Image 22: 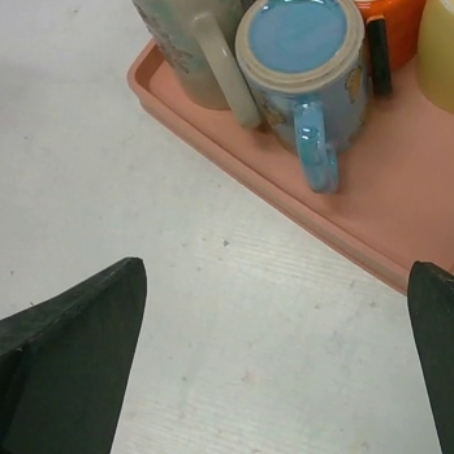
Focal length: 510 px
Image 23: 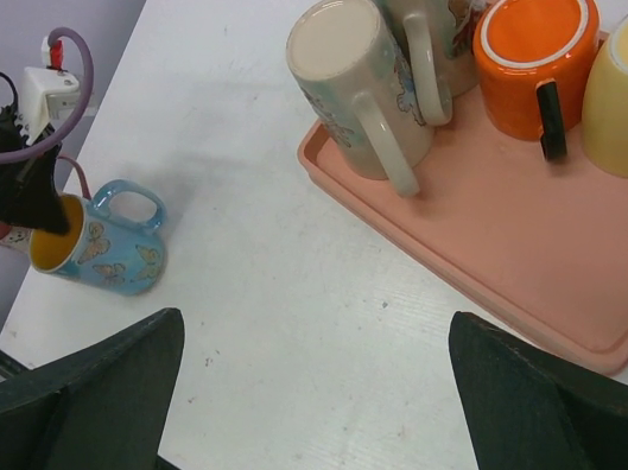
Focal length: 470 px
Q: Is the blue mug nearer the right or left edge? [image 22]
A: right
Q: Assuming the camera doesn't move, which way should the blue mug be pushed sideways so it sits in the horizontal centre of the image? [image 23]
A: right
